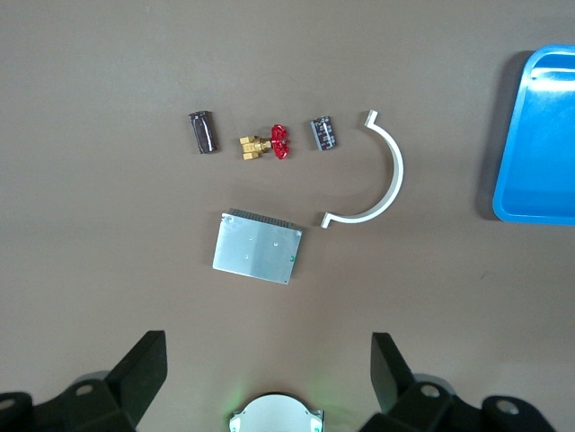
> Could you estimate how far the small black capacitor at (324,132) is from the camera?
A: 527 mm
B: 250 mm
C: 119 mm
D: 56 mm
A
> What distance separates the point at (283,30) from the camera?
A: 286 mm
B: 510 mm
B
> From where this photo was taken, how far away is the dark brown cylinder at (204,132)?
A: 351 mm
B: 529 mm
B
